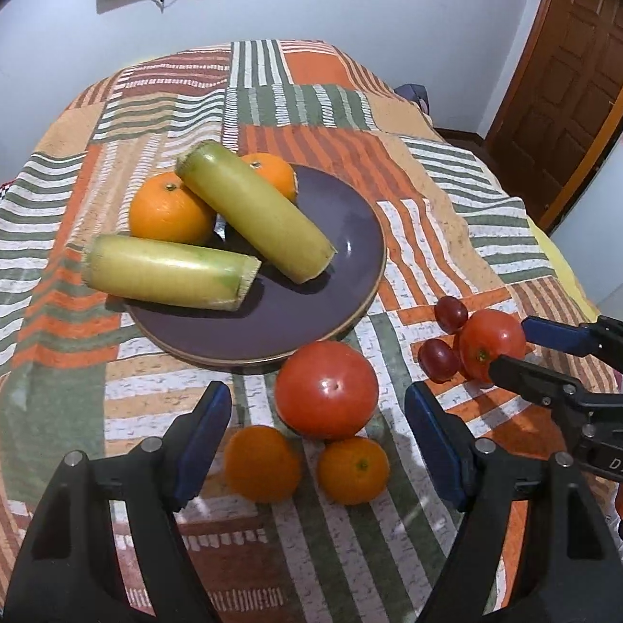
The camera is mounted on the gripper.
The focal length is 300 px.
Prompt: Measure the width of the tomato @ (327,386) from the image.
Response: Approximately 1.8in.

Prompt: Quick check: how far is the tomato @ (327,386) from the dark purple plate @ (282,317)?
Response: roughly 2.7in

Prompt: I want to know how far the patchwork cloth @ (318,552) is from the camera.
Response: Around 4.1in.

